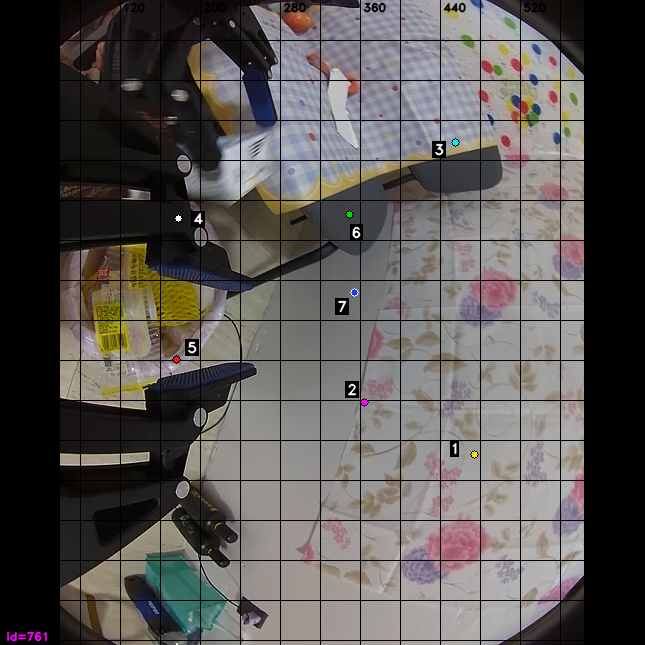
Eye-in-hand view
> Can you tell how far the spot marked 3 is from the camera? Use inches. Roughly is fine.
16 inches.
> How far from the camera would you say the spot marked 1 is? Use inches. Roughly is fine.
12 inches.
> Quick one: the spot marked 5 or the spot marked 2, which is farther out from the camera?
The spot marked 2.
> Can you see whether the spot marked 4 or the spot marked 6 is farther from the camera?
The spot marked 6.
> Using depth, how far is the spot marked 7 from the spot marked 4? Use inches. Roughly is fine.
24 inches.
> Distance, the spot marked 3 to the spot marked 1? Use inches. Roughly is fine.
26 inches.
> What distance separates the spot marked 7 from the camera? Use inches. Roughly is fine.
25 inches.
